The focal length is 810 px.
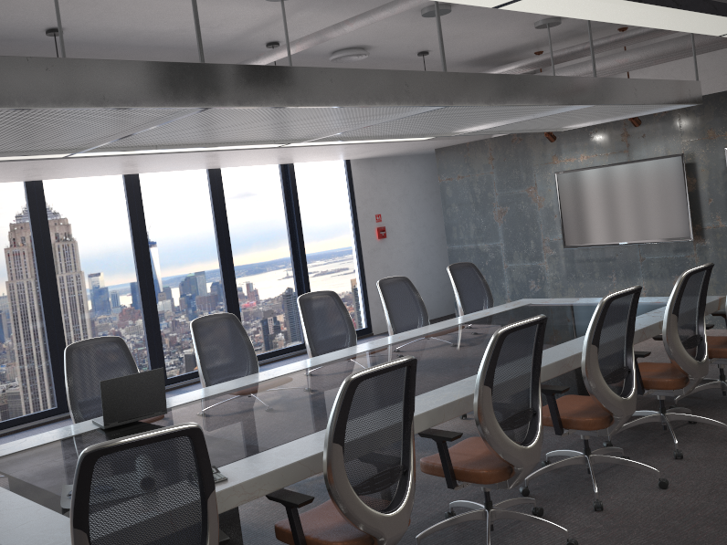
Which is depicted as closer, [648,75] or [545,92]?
[545,92]

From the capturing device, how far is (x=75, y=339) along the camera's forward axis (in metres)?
8.75

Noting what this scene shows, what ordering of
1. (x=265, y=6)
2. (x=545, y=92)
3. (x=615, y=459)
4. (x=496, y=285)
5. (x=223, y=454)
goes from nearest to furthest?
(x=223, y=454), (x=615, y=459), (x=545, y=92), (x=265, y=6), (x=496, y=285)

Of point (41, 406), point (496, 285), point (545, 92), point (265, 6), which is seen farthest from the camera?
point (496, 285)

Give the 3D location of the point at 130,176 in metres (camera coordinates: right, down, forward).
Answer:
(-2.70, -1.11, 9.25)

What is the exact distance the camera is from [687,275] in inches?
199

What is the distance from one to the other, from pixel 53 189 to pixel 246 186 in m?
2.56

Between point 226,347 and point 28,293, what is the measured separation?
144 inches

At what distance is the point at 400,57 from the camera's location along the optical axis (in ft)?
28.2

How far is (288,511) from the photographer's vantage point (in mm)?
3342

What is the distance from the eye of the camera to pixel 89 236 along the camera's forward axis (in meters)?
8.90

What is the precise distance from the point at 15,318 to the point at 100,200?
62.9 inches

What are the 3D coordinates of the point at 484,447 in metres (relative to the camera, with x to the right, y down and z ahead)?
(0.63, 0.91, 4.29)

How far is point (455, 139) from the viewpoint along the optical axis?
10.3m

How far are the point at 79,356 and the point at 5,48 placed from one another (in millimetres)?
2542

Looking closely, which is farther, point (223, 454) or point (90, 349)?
point (90, 349)

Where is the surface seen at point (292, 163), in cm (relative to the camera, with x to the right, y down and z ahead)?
(-95, -147, 1084)

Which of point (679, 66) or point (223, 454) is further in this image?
point (679, 66)

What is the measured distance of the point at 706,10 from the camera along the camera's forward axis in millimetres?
3825

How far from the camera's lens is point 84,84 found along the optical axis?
3074 mm

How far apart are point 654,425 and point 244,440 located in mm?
3278

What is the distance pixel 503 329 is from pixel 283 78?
1.55 meters

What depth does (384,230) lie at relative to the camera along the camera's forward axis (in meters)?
11.9
